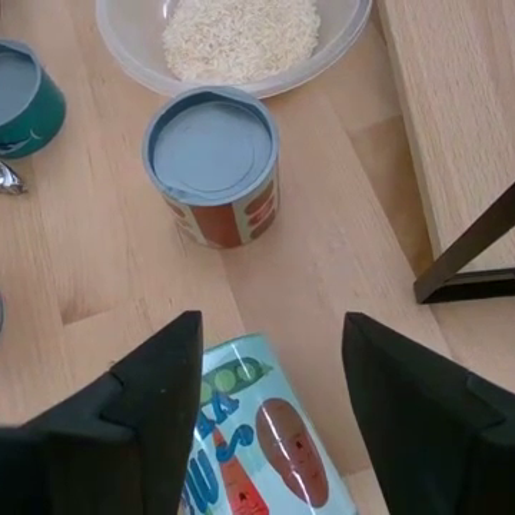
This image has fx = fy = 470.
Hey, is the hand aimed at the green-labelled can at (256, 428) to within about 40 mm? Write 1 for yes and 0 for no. 0
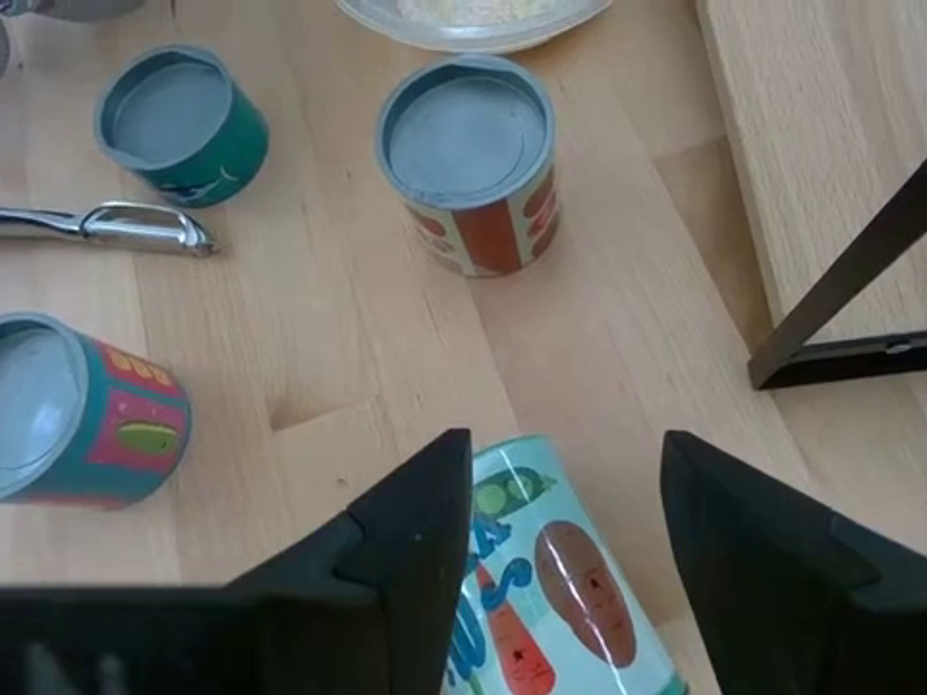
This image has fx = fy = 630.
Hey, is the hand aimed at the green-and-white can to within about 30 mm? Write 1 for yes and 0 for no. 0
